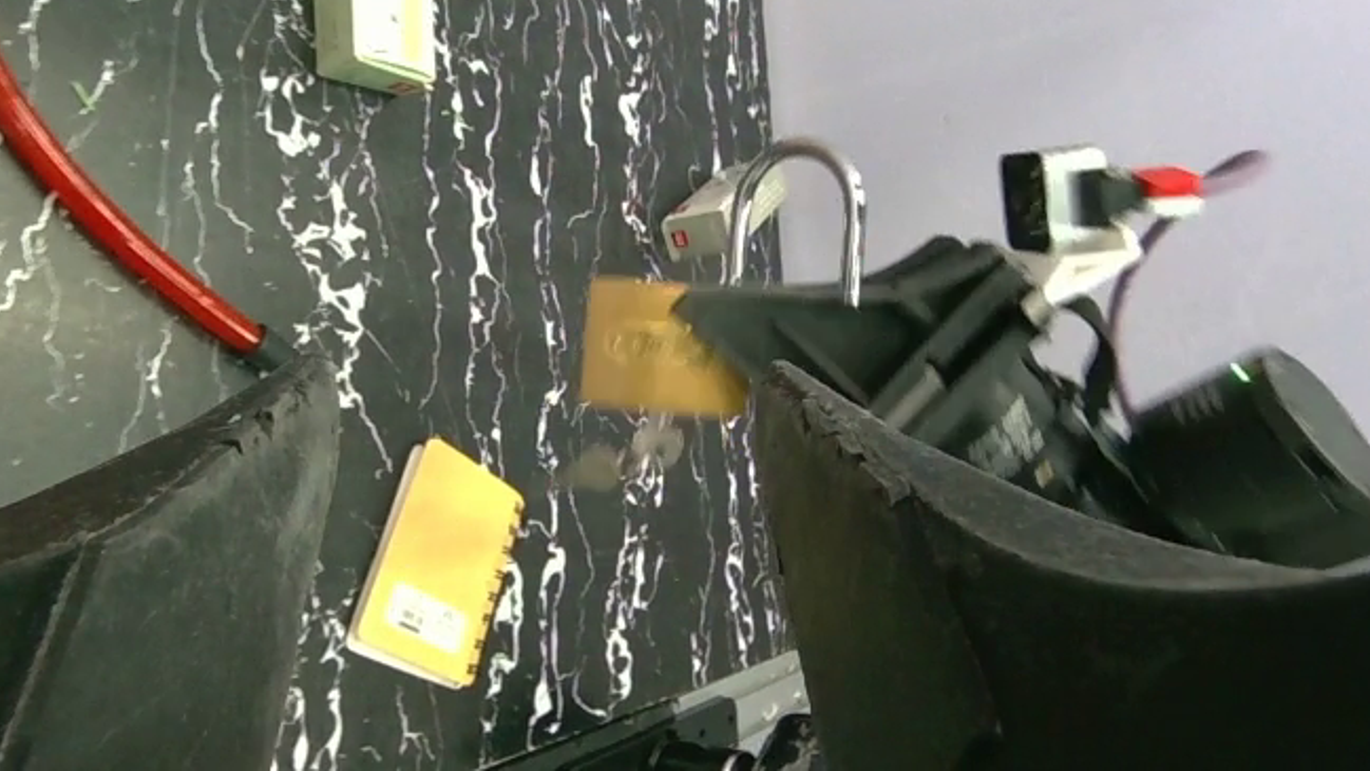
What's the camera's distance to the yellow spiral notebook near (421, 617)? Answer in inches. 17.8 inches
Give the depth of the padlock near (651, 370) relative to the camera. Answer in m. 0.357 meters
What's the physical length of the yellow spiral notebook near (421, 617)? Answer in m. 0.107 meters
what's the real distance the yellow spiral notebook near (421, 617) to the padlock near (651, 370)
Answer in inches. 7.6 inches
